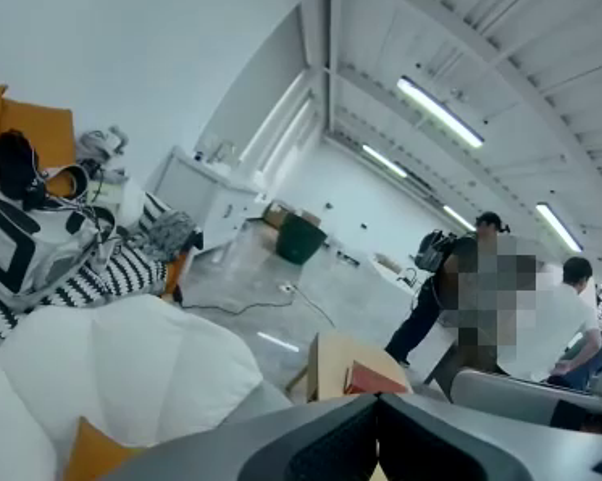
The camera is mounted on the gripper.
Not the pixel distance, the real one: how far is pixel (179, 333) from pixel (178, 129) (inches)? 62.1 inches
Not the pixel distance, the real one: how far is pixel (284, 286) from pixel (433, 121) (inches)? 123.4 inches
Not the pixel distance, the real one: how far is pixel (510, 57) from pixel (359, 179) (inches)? 134.3 inches
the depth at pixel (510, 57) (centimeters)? 130.1 centimeters
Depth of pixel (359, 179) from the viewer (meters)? 4.647 meters
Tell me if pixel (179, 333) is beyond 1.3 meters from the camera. No
